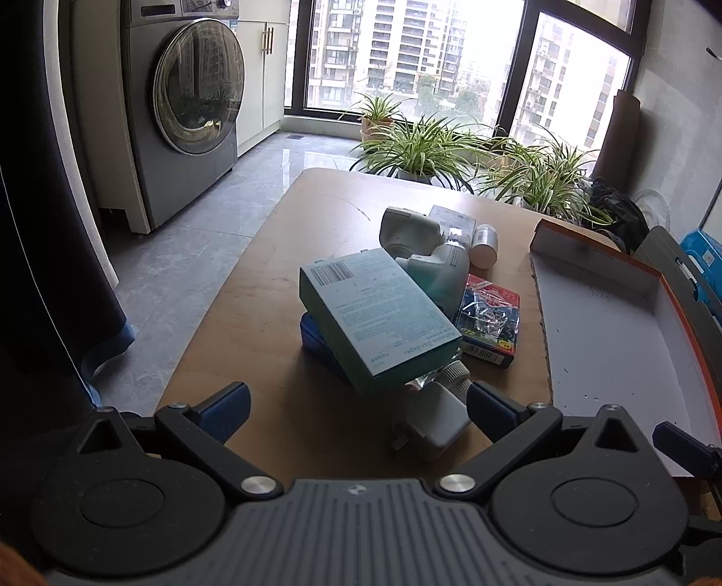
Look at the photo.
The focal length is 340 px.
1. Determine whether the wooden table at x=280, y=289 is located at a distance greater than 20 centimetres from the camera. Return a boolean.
true
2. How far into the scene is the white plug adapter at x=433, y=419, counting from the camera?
approximately 19.9 centimetres
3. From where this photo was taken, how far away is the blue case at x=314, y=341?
approximately 24.0 centimetres
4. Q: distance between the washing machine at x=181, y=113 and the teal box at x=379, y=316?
approximately 101.4 centimetres
